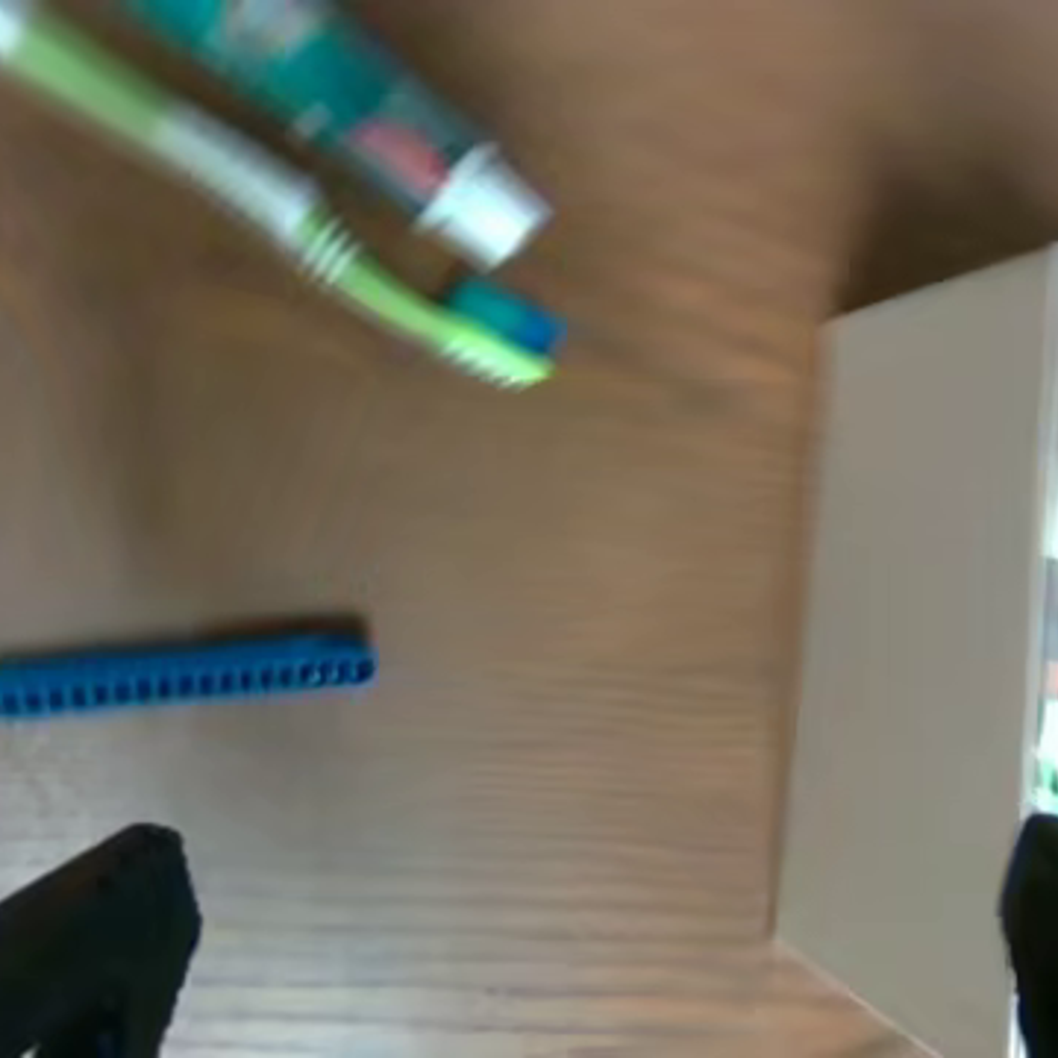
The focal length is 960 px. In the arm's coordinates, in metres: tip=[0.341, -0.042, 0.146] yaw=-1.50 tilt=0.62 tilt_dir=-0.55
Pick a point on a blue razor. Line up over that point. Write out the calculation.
Blue razor: pixel (27, 689)
Where the gripper would land: (332, 685)
Error right in the image: about -0.067 m
Error up in the image: about 0.001 m
Image right, in the arm's axes = (cos(yaw), sin(yaw)) = (cos(-1.50), sin(-1.50)) = (0.071, -0.997)
Image up, in the arm's axes = (-sin(yaw), cos(yaw)) = (0.997, 0.071)
Move = error right * image right + error up * image up = -0.067 * (0.071, -0.997) + 0.001 * (0.997, 0.071) = (-0.004, 0.067) m
Target = tip + move = (0.341, -0.042) + (-0.004, 0.067) = (0.337, 0.025) m
Length of the move = sqrt((-0.004)^2 + 0.067^2) = 0.067 m
Lined up before the move (within 0.02 m)? 0.067 >= 0.02, so no
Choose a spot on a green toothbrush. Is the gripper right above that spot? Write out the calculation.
Green toothbrush: pixel (145, 127)
Where the gripper would land: (332, 685)
Error right in the image: about -0.047 m
Error up in the image: about 0.131 m
Image right, in the arm's axes = (cos(yaw), sin(yaw)) = (cos(-1.50), sin(-1.50)) = (0.071, -0.997)
Image up, in the arm's axes = (-sin(yaw), cos(yaw)) = (0.997, 0.071)
Move = error right * image right + error up * image up = -0.047 * (0.071, -0.997) + 0.131 * (0.997, 0.071) = (0.127, 0.056) m
Target = tip + move = (0.341, -0.042) + (0.127, 0.056) = (0.468, 0.014) m
Length of the move = sqrt(0.127^2 + 0.056^2) = 0.139 m
Lined up (within 0.02 m)? 0.139 >= 0.02, so no
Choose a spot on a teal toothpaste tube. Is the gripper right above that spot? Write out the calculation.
Teal toothpaste tube: pixel (295, 57)
Where the gripper would land: (332, 685)
Error right in the image: about -0.015 m
Error up in the image: about 0.147 m
Image right, in the arm's axes = (cos(yaw), sin(yaw)) = (cos(-1.50), sin(-1.50)) = (0.071, -0.997)
Image up, in the arm's axes = (-sin(yaw), cos(yaw)) = (0.997, 0.071)
Move = error right * image right + error up * image up = -0.015 * (0.071, -0.997) + 0.147 * (0.997, 0.071) = (0.145, 0.025) m
Target = tip + move = (0.341, -0.042) + (0.145, 0.025) = (0.486, -0.017) m
Length of the move = sqrt(0.145^2 + 0.025^2) = 0.147 m
Lined up (within 0.02 m)? 0.147 >= 0.02, so no
